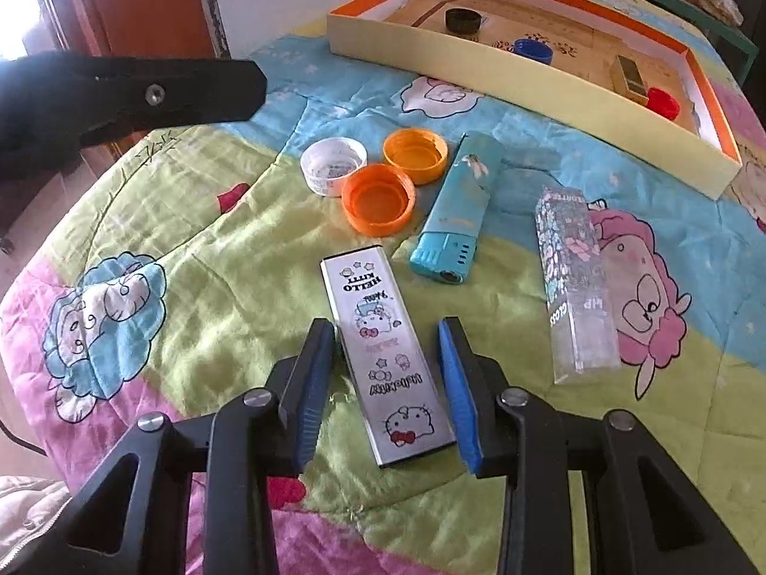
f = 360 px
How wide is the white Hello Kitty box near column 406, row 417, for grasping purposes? Just about 0.024 m.
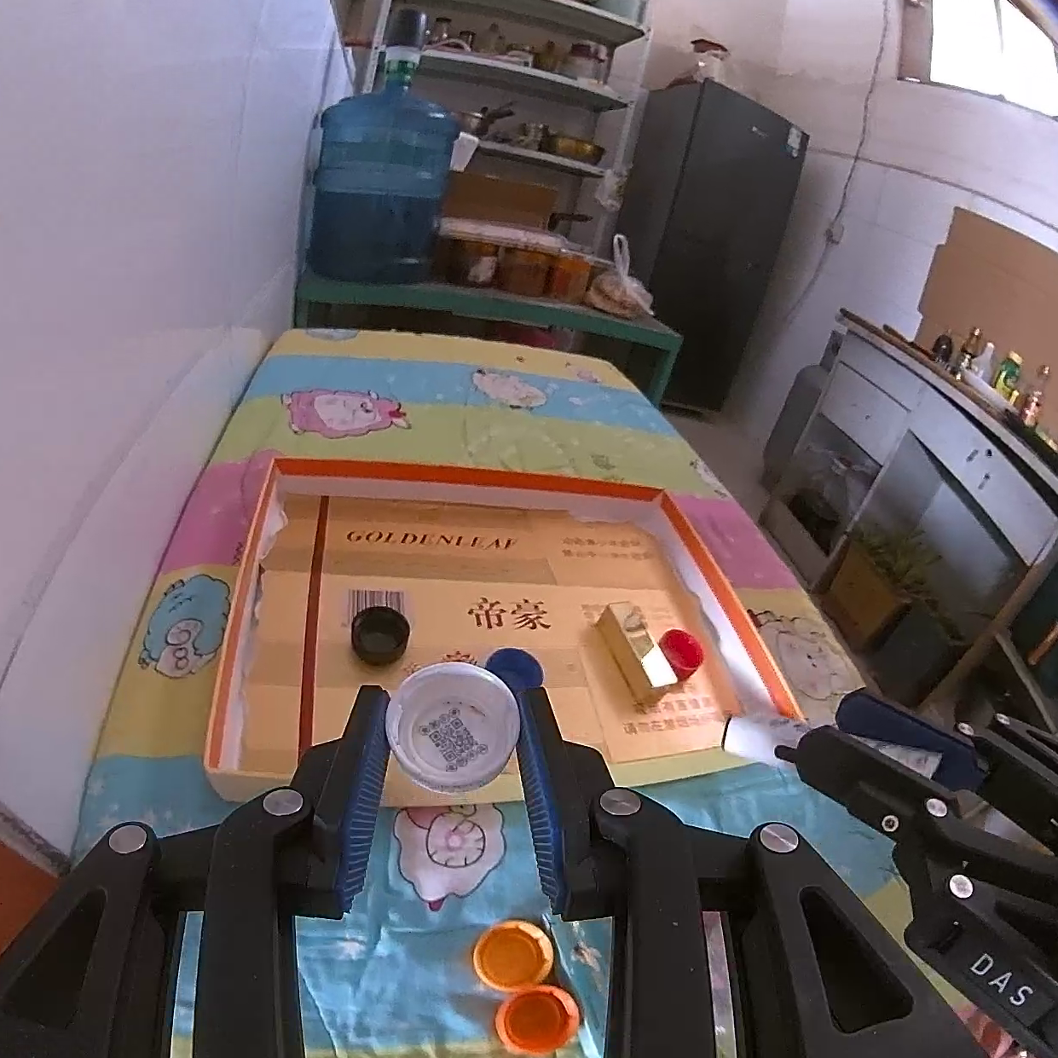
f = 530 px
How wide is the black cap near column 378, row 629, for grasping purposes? Just about 0.030 m.
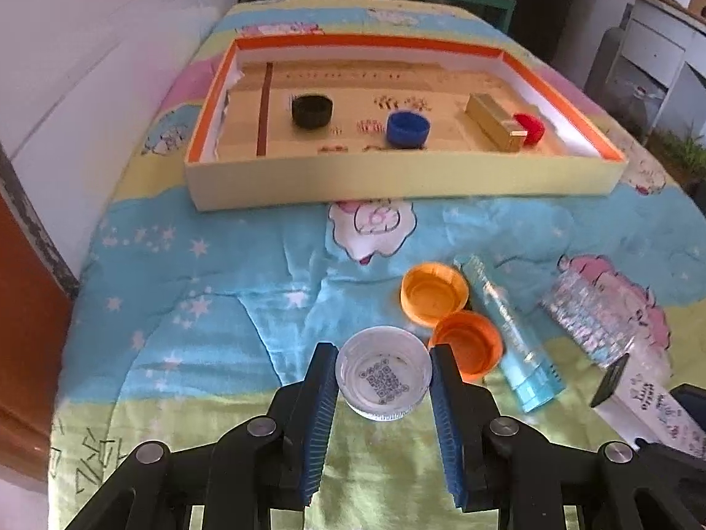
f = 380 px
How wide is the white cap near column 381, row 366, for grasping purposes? Just about 0.032 m.
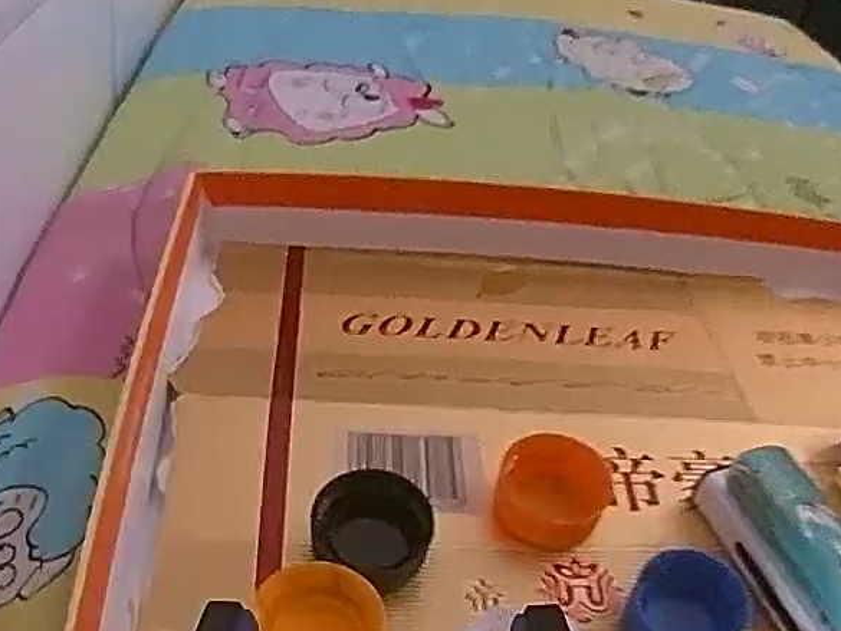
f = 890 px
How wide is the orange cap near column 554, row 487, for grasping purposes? Just about 0.031 m.
